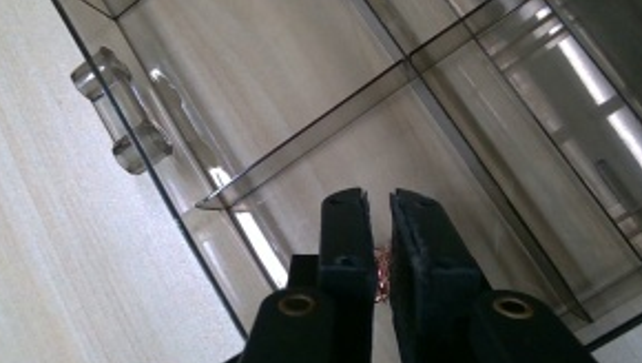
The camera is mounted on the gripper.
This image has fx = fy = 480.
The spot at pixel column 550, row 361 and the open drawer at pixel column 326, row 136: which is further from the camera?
The open drawer at pixel column 326, row 136

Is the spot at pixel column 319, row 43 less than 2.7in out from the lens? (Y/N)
N

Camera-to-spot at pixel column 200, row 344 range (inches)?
About 5.4in

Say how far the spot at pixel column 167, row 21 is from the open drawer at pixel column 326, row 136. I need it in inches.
About 2.5in

